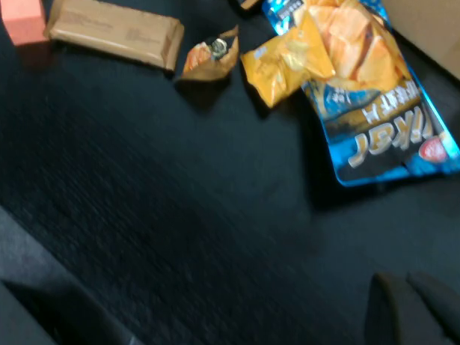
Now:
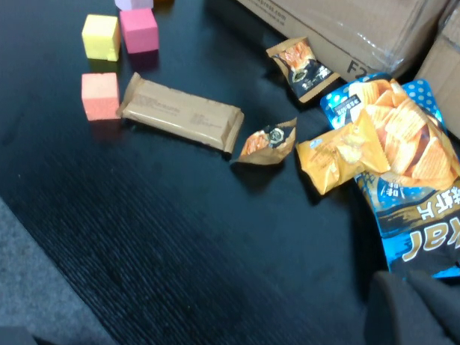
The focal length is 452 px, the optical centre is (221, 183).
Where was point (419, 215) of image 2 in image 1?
[364, 119]
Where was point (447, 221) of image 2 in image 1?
[392, 121]
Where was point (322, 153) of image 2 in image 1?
[267, 62]
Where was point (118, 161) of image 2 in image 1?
[52, 88]
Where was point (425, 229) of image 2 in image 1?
[370, 131]
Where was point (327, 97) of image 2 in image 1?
[269, 0]
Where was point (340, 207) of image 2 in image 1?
[290, 119]
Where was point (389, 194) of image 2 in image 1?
[335, 99]
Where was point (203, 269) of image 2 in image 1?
[155, 193]
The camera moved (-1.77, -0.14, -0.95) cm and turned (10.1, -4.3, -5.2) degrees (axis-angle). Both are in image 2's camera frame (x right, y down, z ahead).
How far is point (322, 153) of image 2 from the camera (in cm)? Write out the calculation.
Same point in image 1: (267, 62)
Lens distortion: small
Corrected for the turn = (267, 62) rotated by (-10.1, 4.3, 5.2) degrees = (307, 149)
Shift in x = 307 - 322 = -15 px
Pixels from centre = 307 - 221 = 86 px
Depth = (focal length * move right - pixels from centre * move ahead) / shift = (452 * (-1.77) - 86 * (-0.95)) / (-15) = (-800.04 - (-81.7)) / (-15) = -718.34 / (-15) = 47.9 cm
